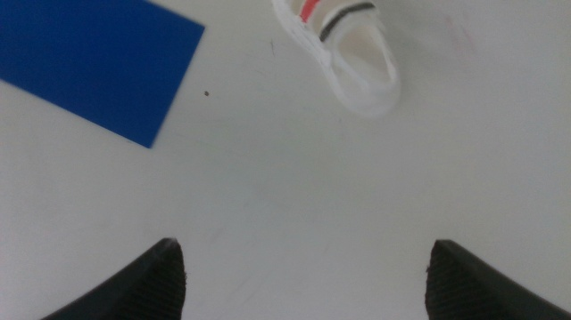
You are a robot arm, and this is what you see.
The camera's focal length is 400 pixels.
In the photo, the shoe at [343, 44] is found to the right of the gripper.
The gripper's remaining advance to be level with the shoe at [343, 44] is 21.6 centimeters.
